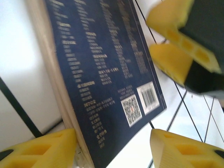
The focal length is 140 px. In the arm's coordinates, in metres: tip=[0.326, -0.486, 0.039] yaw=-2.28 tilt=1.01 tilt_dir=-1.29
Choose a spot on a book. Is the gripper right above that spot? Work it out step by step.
Book: pixel (105, 70)
Where the gripper would land: (101, 134)
Error right in the image ≈ 0.002 m
Error up in the image ≈ 0.053 m
Image right, in the arm's axes = (cos(yaw), sin(yaw)) = (cos(-2.28), sin(-2.28)) = (-0.651, -0.759)
Image up, in the arm's axes = (-sin(yaw), cos(yaw)) = (0.759, -0.651)
Move = error right × image right + error up × image up = 0.002 × (-0.651, -0.759) + 0.053 × (0.759, -0.651) = (0.039, -0.036) m
Goal = tip + move = (0.326, -0.486) + (0.039, -0.036) = (0.365, -0.522) m
Distance to move = √(0.039² + (-0.036)²) = 0.053 m
Lined up (within 0.02 m)? 0.053 ≥ 0.02, so no
